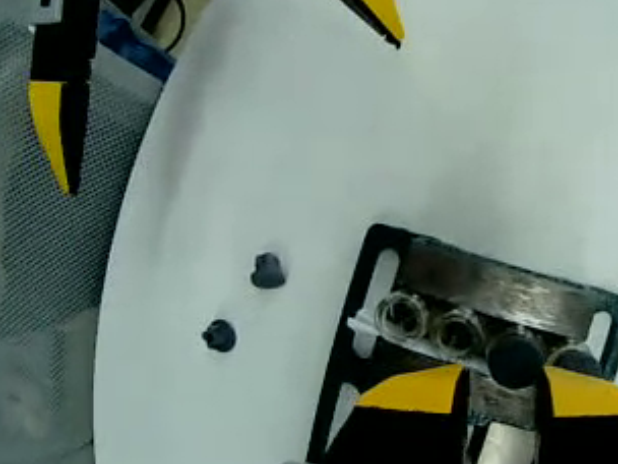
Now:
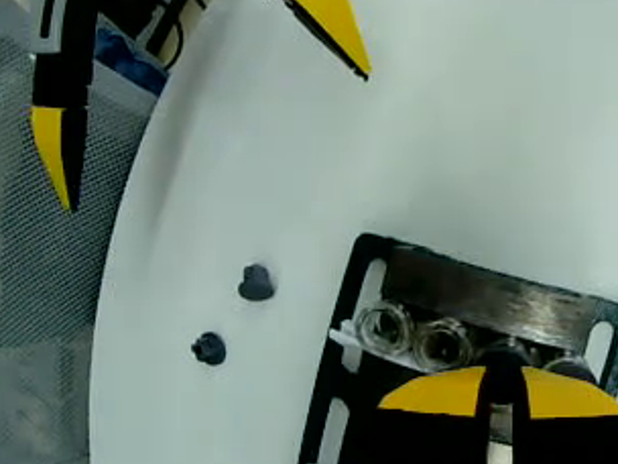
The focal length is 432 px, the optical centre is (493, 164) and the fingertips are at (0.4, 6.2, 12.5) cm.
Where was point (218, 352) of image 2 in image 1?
[229, 339]
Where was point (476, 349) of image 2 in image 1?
[489, 337]
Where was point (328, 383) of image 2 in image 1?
[339, 369]
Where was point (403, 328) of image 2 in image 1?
[420, 316]
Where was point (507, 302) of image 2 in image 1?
[517, 293]
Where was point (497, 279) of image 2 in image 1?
[507, 271]
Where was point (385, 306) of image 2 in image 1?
[399, 295]
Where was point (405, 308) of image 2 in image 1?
[420, 297]
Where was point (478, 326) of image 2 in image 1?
[490, 315]
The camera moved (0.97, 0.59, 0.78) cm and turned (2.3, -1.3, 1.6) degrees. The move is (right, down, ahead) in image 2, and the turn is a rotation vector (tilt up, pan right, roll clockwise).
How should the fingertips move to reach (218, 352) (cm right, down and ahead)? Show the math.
In image 1: (229, 339)
Lens distortion: too large to triangulate
Depth by eye ≈ 18.0 cm
Right of the camera ≈ -14.7 cm
Down from the camera ≈ 10.0 cm
From the fingertips = (right, down, depth) - fingertips = (-14.7, 10.0, 18.0) - (0.4, 6.2, 12.5) = (-15.1, 3.8, 5.5) cm
If I closed now, would that point be between the fingertips? no
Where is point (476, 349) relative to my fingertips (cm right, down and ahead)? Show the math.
In image 1: (489, 337)
Lens distortion: noticeable, but triangulation still works here
Corrected for the turn = (489, 337) rotated by (-2.3, 1.3, -1.6) degrees = (504, 357)
Disparity in x = 504 - 476 = 28 px
Pixels from centre = 504 - 493 = 11 px
Depth = (focal length × move right - pixels from centre × move ahead) / disparity = (432 × 0.97 - 11 × 0.78) / 28 = (419.04 - 8.58) / 28 = 410.46 / 28 = 14.7 cm
Right of the camera ≈ -0.6 cm
Down from the camera ≈ 6.7 cm
From the fingertips = (right, down, depth) - fingertips = (-0.6, 6.7, 14.7) - (0.4, 6.2, 12.5) = (-1.0, 0.5, 2.2) cm
If I closed now, would that point be between the fingertips? no
